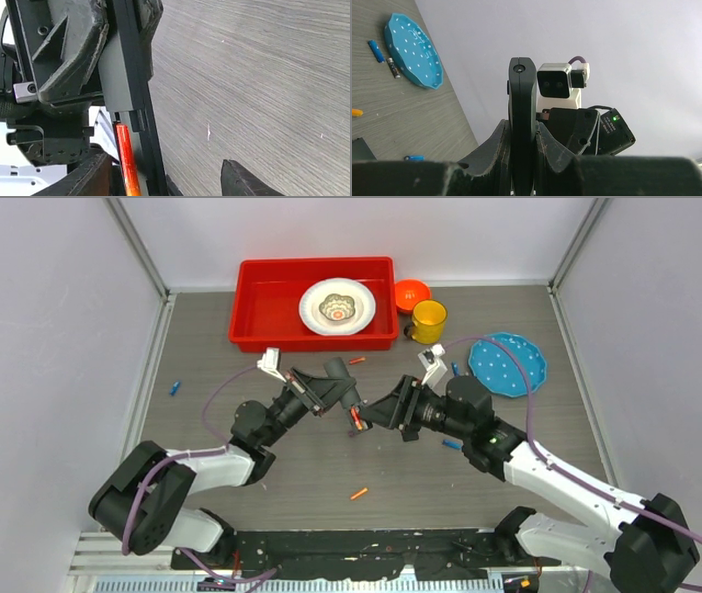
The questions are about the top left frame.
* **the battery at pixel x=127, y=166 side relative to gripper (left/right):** left
